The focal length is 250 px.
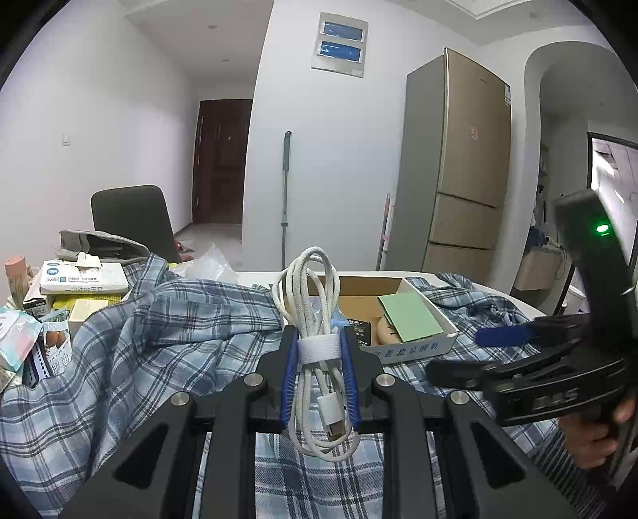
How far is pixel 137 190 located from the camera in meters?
0.674

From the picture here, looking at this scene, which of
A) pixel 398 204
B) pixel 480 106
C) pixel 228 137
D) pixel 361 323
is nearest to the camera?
pixel 361 323

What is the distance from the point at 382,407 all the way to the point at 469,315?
46.1 cm

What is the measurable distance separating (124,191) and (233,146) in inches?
130.99

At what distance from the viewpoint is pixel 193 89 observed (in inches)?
103.92

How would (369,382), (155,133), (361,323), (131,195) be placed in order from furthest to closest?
(155,133), (131,195), (361,323), (369,382)

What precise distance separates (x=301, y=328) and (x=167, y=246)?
95.3cm

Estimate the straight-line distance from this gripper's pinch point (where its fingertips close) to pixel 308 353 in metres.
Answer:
0.022

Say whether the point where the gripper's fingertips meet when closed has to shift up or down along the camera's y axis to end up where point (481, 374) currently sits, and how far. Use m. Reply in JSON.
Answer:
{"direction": "down", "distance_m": 0.021}

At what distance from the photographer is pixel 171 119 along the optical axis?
7.498 ft

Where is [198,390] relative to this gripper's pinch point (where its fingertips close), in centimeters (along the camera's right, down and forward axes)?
(-11.6, 8.2, 6.4)

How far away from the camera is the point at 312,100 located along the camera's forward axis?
119.6 cm

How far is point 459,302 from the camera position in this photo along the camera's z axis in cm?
43.4

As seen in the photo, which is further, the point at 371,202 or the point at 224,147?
the point at 224,147

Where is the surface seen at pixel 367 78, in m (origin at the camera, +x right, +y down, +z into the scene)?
(0.302, -1.199, 1.170)

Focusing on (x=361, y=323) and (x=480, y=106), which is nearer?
(x=361, y=323)

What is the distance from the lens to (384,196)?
4.880 ft

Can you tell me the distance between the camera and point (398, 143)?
1.366m

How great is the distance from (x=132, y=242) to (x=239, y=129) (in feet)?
12.399

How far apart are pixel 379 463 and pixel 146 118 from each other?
2.970 metres

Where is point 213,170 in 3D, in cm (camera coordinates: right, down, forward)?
(-172.4, -162.9, 353.1)

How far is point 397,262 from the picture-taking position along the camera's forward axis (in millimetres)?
1464

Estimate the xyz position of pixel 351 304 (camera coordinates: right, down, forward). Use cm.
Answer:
(5.6, 6.0, 42.2)

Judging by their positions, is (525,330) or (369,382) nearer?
(369,382)

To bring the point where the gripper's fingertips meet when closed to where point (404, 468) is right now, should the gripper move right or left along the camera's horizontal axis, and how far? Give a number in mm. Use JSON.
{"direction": "right", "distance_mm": 20}

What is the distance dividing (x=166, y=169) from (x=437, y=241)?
312.8cm

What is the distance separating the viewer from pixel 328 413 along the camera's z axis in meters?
0.099
